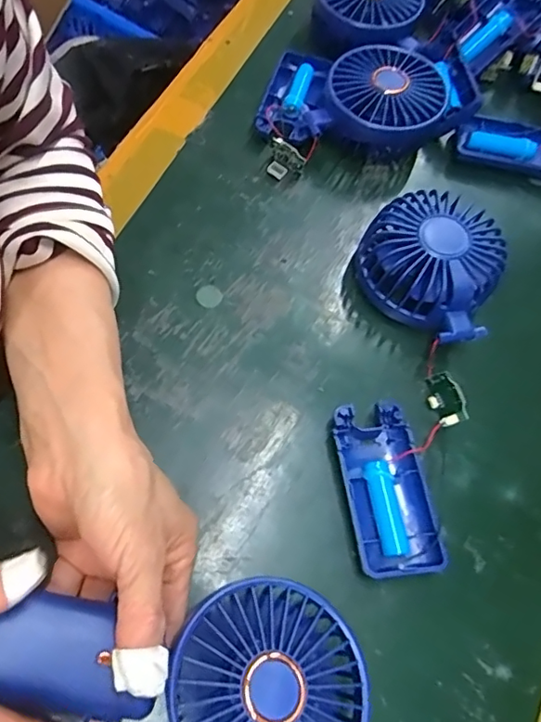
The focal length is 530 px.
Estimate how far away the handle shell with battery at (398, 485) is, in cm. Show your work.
Endpoints: (377, 402), (416, 574)
Actual span: about 9.9 cm
Span in pixels = sqrt((416 - 377)^2 + (574 - 402)^2) = 176 px
Depth = focal length * actual span / span in pixels = 530 * 9.9 / 176 = 29.8 cm
